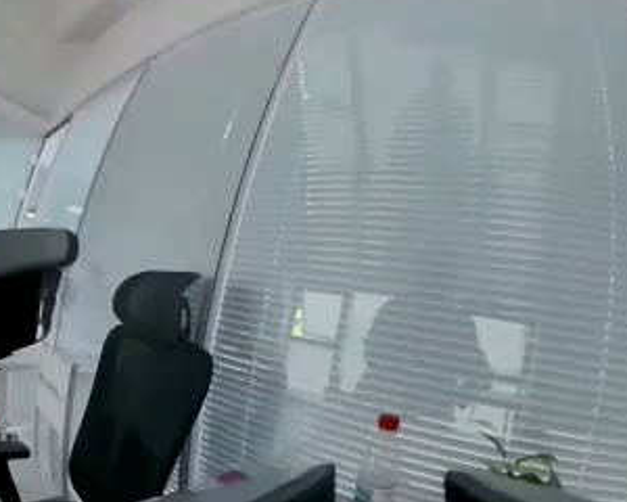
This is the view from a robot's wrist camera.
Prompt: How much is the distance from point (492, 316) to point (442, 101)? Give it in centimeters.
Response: About 53.8 centimeters.

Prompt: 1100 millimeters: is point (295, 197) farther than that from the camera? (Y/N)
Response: N.

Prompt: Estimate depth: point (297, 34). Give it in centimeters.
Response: About 108.9 centimeters.

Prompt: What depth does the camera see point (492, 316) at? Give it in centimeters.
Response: About 52.1 centimeters.

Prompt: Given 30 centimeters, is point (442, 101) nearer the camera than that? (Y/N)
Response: N.

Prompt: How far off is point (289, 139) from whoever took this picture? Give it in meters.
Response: About 0.923 meters.

